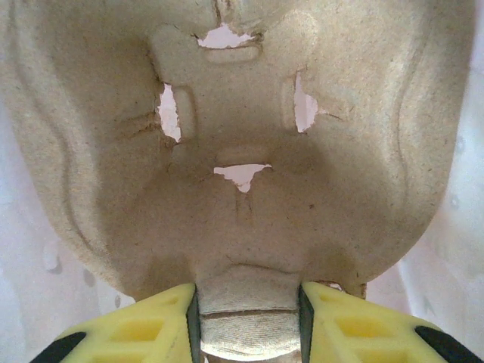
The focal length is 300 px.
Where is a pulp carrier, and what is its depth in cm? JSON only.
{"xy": [242, 113], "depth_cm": 10.4}
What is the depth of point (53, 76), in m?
0.069
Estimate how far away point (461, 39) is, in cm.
6.5
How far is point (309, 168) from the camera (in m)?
0.108
